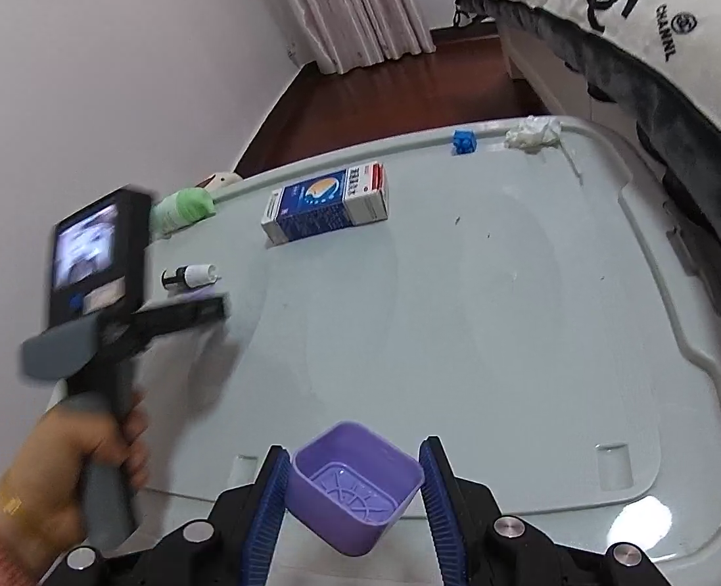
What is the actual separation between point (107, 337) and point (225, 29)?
4.997 feet

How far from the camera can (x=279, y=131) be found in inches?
61.43

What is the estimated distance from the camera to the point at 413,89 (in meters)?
1.503

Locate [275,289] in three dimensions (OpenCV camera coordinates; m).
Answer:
(-0.074, -0.004, 0.349)

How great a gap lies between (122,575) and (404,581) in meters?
0.157

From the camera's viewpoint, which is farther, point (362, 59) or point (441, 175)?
point (362, 59)

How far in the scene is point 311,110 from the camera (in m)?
1.687

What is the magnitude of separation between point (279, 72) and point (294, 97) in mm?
148

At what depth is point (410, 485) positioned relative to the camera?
11.1cm

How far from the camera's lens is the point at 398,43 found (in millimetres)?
1714

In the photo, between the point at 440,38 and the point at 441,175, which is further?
the point at 440,38

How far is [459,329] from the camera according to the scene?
0.259 meters

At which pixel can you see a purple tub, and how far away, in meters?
(355, 485), 0.113 meters

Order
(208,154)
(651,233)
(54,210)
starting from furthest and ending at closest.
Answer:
(208,154) → (54,210) → (651,233)

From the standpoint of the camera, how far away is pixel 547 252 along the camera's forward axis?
274mm

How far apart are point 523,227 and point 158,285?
39.1cm

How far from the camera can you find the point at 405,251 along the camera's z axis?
0.323 metres

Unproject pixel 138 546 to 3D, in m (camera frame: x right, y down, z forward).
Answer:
(-0.167, 0.181, 0.221)
